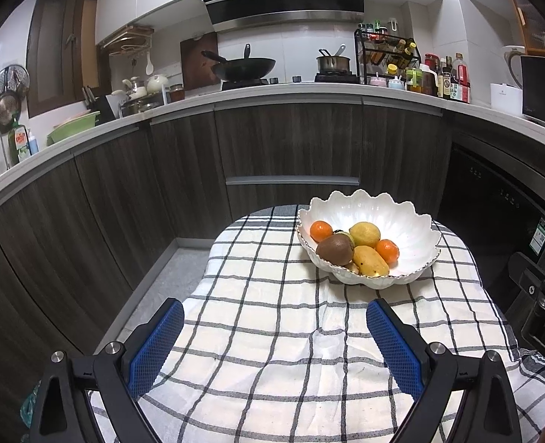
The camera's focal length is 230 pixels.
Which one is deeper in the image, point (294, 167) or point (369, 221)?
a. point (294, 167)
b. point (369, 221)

a.

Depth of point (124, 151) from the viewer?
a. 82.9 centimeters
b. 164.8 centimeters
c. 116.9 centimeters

a.

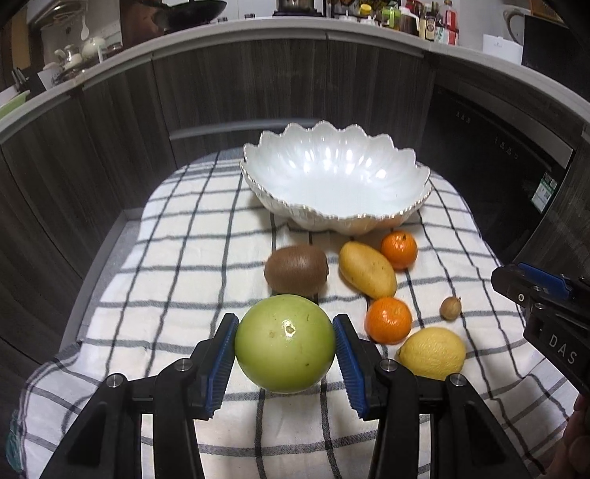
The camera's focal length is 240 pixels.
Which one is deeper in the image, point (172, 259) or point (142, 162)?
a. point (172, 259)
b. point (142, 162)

b.

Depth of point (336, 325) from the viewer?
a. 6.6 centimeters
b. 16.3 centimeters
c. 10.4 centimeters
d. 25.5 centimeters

c.

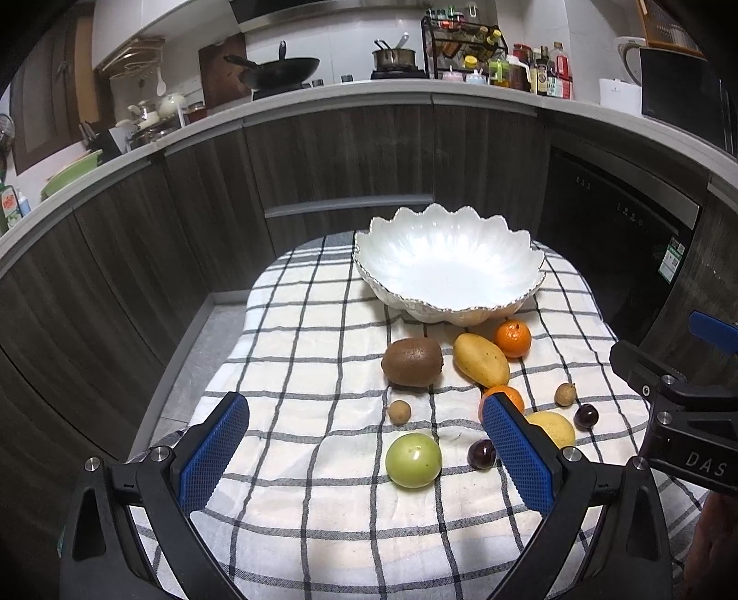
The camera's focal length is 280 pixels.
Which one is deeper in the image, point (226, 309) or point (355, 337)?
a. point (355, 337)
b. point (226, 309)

b.

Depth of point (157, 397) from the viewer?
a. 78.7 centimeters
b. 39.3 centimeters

a.

